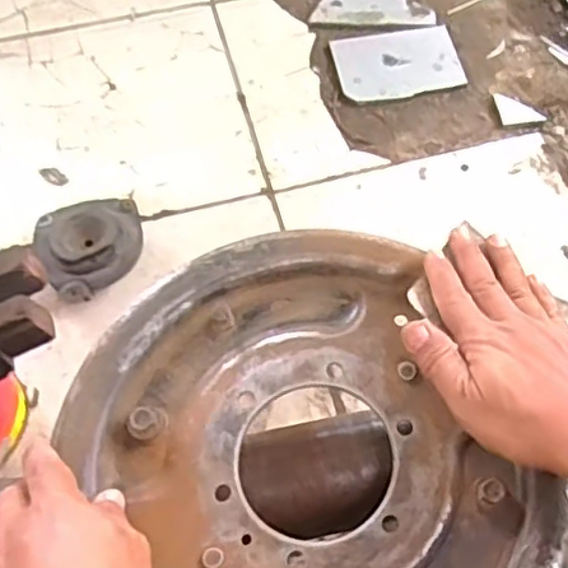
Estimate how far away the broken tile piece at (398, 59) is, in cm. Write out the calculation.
Edge pixels: (336, 74), (458, 56)
Actual span ≈ 19.5 cm
Apparent span = √((458 - 336)² + (74 - 56)²) = 123 px
Focal length ≈ 710 px
Distance = focal length × actual span / apparent span = 710 × 19.5 / 123 = 112.6 cm
